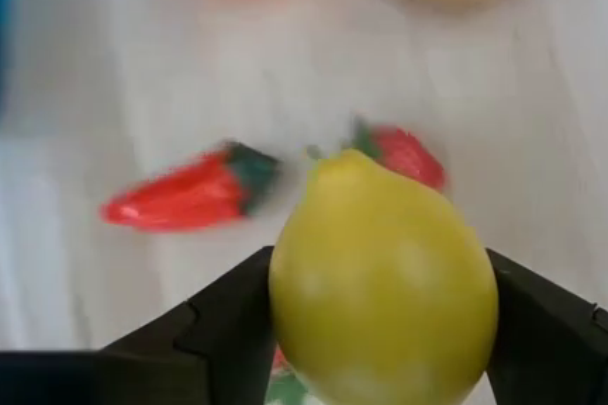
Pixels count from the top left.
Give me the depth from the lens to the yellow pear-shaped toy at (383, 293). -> 7.1 centimeters
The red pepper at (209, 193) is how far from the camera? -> 17.4 centimeters
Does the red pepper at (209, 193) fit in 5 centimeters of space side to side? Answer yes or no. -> Yes
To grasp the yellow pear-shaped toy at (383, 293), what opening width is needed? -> 4.2 centimeters
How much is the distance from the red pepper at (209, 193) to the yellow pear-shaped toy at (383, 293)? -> 11.8 centimeters
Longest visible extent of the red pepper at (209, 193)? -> 6.2 centimeters
